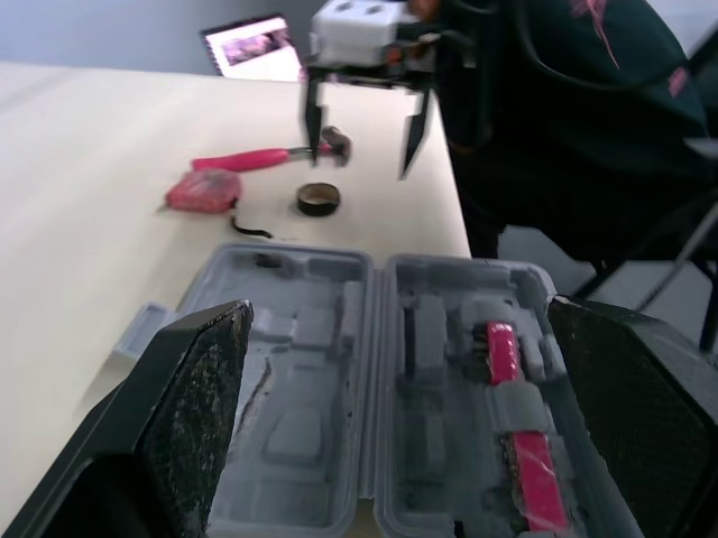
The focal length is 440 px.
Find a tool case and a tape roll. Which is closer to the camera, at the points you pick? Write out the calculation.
Tool case: at (370, 398), depth: about 22.8 cm
Tape roll: at (318, 198), depth: about 41.0 cm
Compare the depths: 22.8 < 41.0
Closer to the camera: tool case
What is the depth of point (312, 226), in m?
0.378
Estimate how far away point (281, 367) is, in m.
0.249
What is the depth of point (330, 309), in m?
0.286
